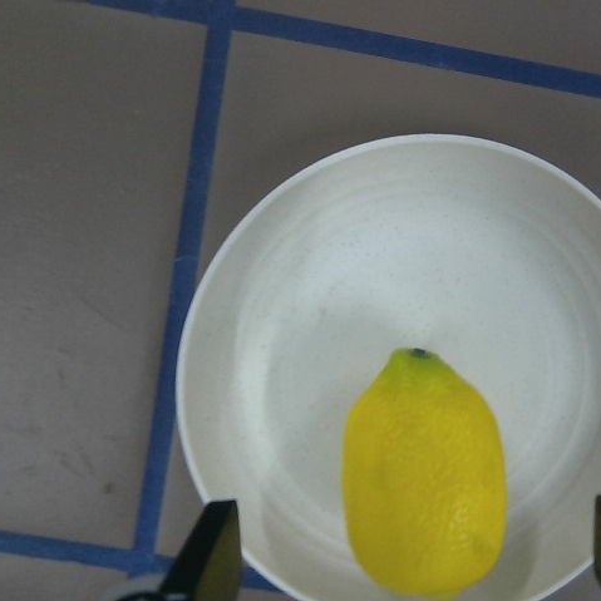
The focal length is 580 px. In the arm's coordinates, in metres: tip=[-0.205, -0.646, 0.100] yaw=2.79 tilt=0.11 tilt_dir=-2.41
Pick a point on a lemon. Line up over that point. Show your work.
Lemon: at (424, 489)
Going straight down, the gripper lands at: (400, 473)
Gap right in the image ≈ 0.007 m
Gap up in the image ≈ -0.005 m
Image right, in the arm's axes = (cos(yaw), sin(yaw)) = (cos(2.79), sin(2.79)) = (-0.939, 0.344)
Image up, in the arm's axes = (-sin(yaw), cos(yaw)) = (-0.344, -0.939)
Move = gap right × image right + gap up × image up = 0.007 × (-0.939, 0.344) + (-0.005) × (-0.344, -0.939) = (-0.005, 0.007) m
Target = tip + move = (-0.205, -0.646) + (-0.005, 0.007) = (-0.210, -0.639) m
Distance to move = √((-0.005)² + 0.007²) = 0.009 m
Already lined up (within 0.02 m)? 0.009 < 0.02, so yes
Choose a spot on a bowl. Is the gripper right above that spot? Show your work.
Bowl: at (458, 247)
Going straight down, the gripper lands at: (400, 473)
Gap right in the image ≈ 0.031 m
Gap up in the image ≈ 0.078 m
Image right, in the arm's axes = (cos(yaw), sin(yaw)) = (cos(2.79), sin(2.79)) = (-0.939, 0.344)
Image up, in the arm's axes = (-sin(yaw), cos(yaw)) = (-0.344, -0.939)
Move = gap right × image right + gap up × image up = 0.031 × (-0.939, 0.344) + 0.078 × (-0.344, -0.939) = (-0.056, -0.063) m
Target = tip + move = (-0.205, -0.646) + (-0.056, -0.063) = (-0.261, -0.709) m
Distance to move = √((-0.056)² + (-0.063)²) = 0.084 m
Lined up (within 0.02 m)? 0.084 ≥ 0.02, so no
